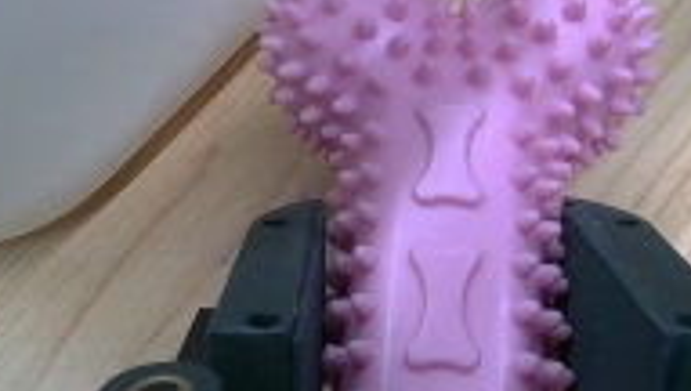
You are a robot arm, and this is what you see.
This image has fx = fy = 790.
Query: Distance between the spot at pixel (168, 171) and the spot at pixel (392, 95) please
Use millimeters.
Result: 69mm
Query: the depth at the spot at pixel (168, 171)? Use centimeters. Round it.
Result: 15cm
